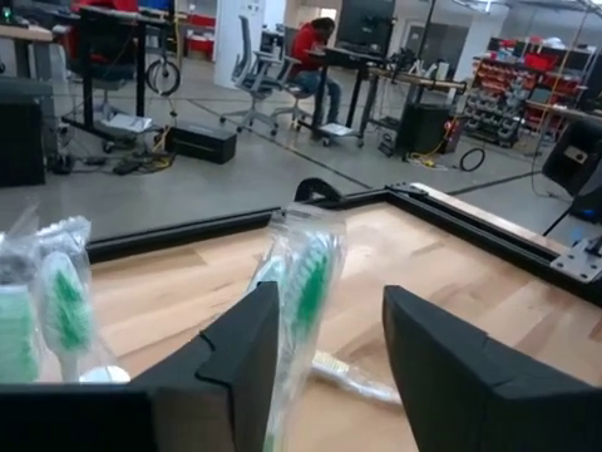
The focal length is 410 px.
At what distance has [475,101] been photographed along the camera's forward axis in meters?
4.872

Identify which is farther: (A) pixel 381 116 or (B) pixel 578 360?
(A) pixel 381 116

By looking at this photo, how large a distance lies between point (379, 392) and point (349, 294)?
0.453 ft

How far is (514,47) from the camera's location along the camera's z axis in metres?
4.600

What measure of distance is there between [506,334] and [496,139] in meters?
5.198

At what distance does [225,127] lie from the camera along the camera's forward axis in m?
4.029

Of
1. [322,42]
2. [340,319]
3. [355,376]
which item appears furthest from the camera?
[322,42]

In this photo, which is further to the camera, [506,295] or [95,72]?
[95,72]

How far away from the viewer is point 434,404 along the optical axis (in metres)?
0.075

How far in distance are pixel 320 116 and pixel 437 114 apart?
118.0 centimetres

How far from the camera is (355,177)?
3.443 meters

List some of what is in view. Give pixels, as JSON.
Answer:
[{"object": "wrapped green toothbrush", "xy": [294, 313]}]

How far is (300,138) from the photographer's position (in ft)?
14.081

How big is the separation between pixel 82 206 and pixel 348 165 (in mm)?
2290

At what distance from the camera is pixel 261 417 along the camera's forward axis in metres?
0.082

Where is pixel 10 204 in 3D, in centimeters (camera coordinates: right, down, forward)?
(-153.2, -11.6, 210.2)

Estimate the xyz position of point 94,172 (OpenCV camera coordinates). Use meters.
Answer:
(-1.365, -0.353, 2.658)

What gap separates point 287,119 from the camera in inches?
182.37
